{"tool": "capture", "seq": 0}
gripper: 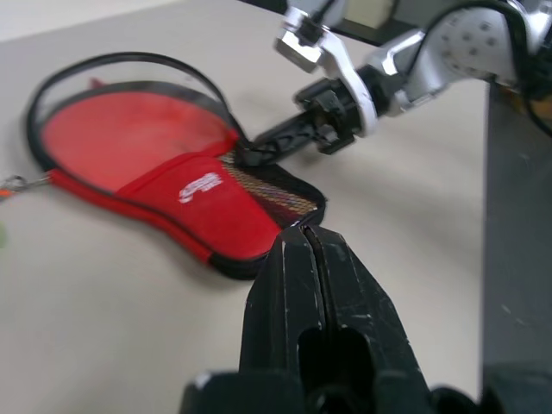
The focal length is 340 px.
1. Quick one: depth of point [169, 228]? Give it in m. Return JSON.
{"result_m": 0.233}
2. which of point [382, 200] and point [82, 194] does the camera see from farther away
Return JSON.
{"result": "point [382, 200]"}
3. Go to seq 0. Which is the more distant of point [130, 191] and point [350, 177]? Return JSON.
{"result": "point [350, 177]"}
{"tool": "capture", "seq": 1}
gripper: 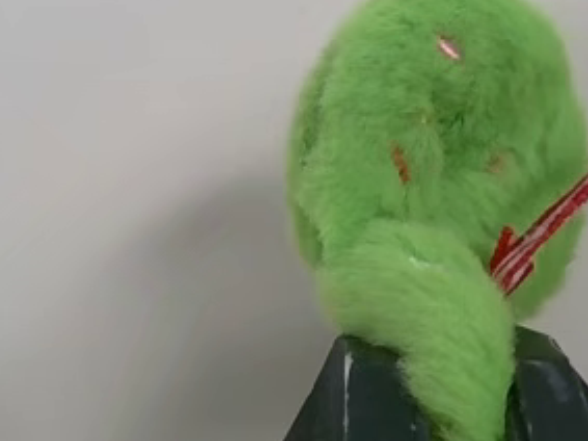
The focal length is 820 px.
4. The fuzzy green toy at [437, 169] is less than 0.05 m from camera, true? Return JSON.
{"result": false}
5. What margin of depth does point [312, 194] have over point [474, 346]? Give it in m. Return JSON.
{"result_m": 0.021}
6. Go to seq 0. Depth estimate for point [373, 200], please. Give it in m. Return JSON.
{"result_m": 0.296}
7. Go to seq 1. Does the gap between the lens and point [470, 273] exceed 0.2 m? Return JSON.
{"result": false}
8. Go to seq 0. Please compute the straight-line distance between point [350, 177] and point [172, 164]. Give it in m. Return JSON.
{"result_m": 0.156}
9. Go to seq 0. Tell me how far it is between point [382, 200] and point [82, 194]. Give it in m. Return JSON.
{"result_m": 0.240}
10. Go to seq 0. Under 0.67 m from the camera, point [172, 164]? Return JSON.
{"result": true}
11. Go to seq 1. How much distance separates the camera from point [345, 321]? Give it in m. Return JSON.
{"result_m": 0.084}
